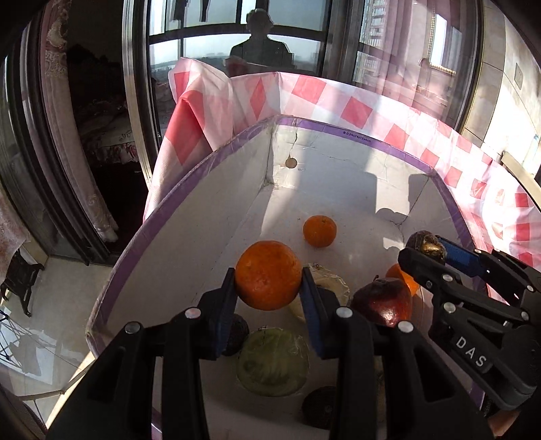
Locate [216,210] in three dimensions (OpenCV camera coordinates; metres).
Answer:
(-0.053, -0.013, 0.207)

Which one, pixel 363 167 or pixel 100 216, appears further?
pixel 100 216

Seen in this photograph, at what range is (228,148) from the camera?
189 mm

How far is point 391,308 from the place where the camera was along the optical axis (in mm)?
146

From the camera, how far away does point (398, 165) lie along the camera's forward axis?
0.246m

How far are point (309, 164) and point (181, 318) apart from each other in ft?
0.910

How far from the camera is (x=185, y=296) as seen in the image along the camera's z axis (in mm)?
181

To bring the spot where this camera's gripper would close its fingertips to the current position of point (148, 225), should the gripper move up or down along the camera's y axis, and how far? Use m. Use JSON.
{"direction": "up", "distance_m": 0.033}

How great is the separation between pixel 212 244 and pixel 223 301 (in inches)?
5.35

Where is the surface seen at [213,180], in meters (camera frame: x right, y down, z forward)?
(-0.052, -0.039, 0.185)

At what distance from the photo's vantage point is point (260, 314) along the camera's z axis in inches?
7.75

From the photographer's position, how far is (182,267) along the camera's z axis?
167 mm

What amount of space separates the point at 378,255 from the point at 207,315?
0.829 ft

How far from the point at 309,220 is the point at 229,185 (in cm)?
10.4

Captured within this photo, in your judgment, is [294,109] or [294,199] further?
[294,109]

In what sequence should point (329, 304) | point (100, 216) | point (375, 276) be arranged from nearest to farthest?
point (329, 304) → point (375, 276) → point (100, 216)

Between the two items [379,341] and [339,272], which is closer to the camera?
[379,341]

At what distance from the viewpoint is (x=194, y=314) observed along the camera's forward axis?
7.4cm

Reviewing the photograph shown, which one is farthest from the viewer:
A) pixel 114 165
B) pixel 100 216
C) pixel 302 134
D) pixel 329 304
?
pixel 114 165

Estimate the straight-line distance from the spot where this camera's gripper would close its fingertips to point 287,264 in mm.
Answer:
30

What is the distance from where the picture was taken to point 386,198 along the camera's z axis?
0.929 ft

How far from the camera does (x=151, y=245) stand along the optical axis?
122 mm

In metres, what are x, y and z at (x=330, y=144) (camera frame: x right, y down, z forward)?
(0.085, -0.110, 0.269)

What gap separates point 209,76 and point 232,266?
0.204 metres

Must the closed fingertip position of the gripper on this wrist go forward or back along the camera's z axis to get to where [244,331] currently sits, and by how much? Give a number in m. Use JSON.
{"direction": "forward", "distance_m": 0.032}

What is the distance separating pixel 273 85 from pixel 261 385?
1.435 ft

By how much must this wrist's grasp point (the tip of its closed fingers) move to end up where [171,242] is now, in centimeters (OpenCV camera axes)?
(-7.3, -2.0, 1.5)
